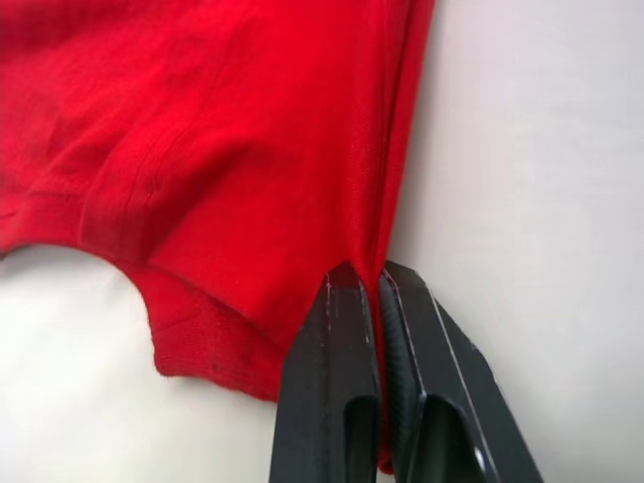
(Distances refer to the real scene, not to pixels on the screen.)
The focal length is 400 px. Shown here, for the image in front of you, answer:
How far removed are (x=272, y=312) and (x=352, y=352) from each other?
0.130ft

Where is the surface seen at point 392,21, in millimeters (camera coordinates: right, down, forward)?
(18, -53, 96)

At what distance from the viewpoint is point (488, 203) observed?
9.5 cm

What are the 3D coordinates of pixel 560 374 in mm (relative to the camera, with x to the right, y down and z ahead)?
(49, 28, 81)

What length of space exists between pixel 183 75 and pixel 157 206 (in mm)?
50

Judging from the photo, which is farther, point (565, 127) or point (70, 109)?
point (70, 109)

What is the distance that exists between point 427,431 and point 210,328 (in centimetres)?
6.6

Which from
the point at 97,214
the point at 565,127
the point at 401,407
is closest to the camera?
the point at 401,407

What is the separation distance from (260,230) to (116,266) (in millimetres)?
57

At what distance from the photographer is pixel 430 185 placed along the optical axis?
101 mm

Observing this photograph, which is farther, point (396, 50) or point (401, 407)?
point (396, 50)

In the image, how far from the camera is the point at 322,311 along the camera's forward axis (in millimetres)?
72

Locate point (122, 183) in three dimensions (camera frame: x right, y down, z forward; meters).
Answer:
(-0.063, -0.018, 0.124)

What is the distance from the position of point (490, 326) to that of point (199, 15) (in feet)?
0.458

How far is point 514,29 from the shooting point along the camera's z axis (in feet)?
0.335

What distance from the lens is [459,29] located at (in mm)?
107

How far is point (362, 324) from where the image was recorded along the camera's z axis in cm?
6.8

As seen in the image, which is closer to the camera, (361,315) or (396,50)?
(361,315)

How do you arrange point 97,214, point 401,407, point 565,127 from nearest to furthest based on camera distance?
1. point 401,407
2. point 565,127
3. point 97,214

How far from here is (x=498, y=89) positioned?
10.0 cm

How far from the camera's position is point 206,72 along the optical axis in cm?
13.2

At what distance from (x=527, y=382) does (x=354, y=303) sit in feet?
0.142

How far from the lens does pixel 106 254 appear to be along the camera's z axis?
0.427 ft
